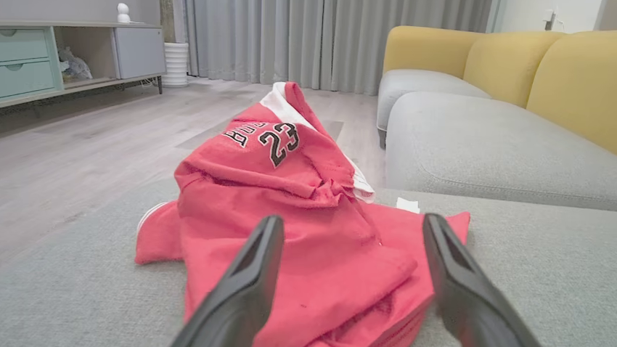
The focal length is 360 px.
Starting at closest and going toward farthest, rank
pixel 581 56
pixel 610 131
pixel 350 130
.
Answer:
pixel 610 131
pixel 581 56
pixel 350 130

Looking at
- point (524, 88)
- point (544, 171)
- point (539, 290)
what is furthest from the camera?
point (524, 88)

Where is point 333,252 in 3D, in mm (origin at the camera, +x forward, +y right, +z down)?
(250, 18, 56)

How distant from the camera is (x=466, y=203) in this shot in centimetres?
43.2

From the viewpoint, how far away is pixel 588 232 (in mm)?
358

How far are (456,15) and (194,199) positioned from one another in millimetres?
3721

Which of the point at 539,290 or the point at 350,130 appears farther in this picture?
the point at 350,130

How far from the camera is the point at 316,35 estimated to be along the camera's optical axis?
359.8 cm

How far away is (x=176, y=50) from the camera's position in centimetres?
310.4

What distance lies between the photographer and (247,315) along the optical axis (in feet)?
0.237

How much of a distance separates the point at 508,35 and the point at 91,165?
2.186 m

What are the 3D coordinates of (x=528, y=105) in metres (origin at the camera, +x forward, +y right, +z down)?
(1.507, 0.991, -0.310)

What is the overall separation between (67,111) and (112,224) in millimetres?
2298

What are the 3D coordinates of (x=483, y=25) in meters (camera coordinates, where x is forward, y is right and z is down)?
(3.282, 1.664, -1.422)

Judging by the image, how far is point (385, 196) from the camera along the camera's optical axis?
44.5 cm

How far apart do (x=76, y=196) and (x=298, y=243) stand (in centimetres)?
127.1

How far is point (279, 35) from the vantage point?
143.79 inches

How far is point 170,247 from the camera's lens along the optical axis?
0.299 meters

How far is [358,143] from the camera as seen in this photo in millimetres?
1976

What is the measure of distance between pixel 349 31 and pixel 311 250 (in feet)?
11.859

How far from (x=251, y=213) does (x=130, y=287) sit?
115mm

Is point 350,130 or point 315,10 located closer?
point 350,130

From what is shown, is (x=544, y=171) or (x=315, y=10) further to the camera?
(x=315, y=10)
